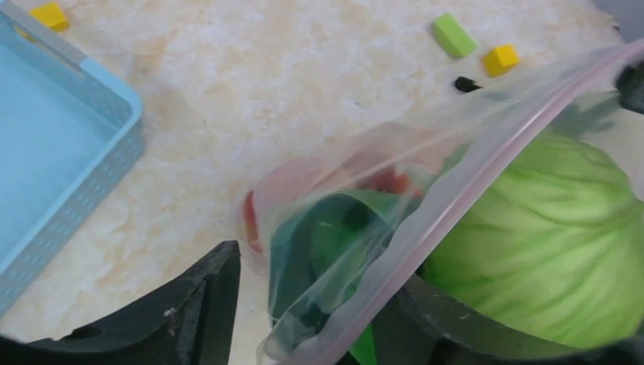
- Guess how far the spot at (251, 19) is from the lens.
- 0.470 meters
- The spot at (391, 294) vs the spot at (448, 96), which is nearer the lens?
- the spot at (391, 294)
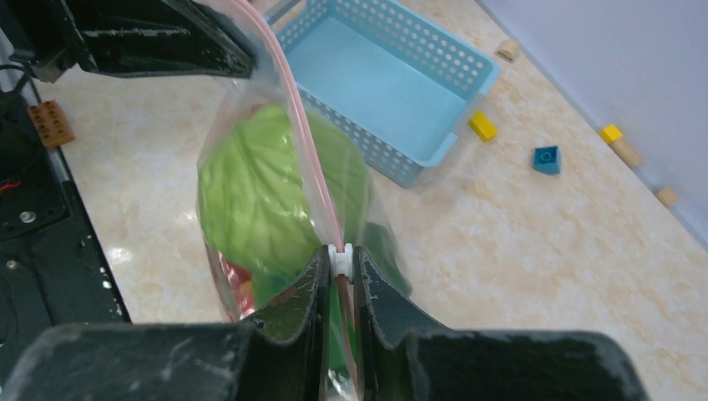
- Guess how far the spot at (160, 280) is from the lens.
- 0.411 meters
